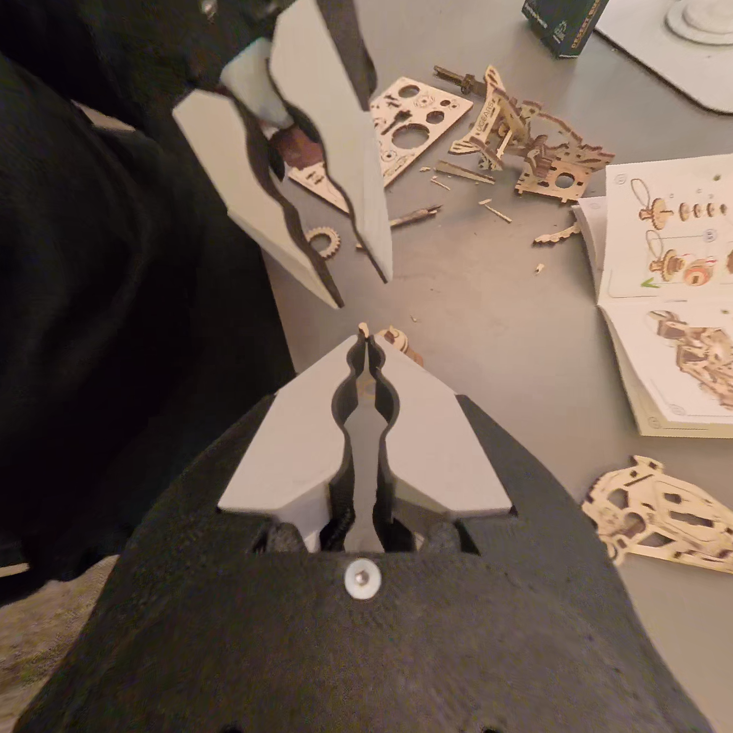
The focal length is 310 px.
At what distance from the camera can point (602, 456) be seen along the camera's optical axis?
17.3 centimetres

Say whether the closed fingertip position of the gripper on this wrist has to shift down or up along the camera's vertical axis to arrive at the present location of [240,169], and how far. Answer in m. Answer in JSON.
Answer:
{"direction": "up", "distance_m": 0.067}

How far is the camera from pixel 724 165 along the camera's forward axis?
0.619ft

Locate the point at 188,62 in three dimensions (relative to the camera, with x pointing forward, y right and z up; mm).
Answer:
(117, -68, 116)

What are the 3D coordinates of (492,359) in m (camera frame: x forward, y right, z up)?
(0.203, 0.083, 0.004)

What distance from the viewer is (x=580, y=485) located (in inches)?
6.68

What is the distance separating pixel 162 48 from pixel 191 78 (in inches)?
0.43

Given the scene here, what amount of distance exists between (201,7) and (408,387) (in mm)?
153

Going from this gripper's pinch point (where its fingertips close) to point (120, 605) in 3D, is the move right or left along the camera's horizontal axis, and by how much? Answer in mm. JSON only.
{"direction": "left", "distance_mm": 40}

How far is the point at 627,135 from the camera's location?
0.847ft

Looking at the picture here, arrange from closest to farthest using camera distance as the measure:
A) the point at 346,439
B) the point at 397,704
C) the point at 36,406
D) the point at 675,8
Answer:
the point at 397,704
the point at 346,439
the point at 36,406
the point at 675,8

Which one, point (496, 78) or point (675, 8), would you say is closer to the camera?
point (496, 78)

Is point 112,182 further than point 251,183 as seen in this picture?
Yes

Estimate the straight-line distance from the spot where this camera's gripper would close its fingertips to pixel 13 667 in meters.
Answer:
1.38

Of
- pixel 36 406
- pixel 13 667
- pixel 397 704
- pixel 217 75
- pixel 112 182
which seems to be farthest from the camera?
pixel 13 667

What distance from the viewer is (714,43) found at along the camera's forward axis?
0.28 m

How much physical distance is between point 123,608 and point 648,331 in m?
0.26

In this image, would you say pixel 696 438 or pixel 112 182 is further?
pixel 112 182

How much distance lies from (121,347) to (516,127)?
311mm

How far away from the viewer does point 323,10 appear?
108 mm

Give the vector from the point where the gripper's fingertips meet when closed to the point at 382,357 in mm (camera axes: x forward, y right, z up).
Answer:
(-38, 6, -12)

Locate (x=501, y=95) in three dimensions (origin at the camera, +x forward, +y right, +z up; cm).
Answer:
(20.8, 9.1, 18.4)

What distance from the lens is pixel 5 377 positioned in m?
0.14

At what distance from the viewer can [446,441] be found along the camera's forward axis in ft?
0.26

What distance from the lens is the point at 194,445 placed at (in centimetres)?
24.7

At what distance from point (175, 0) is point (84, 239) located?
120 millimetres

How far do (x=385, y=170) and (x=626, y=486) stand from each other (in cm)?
29.1
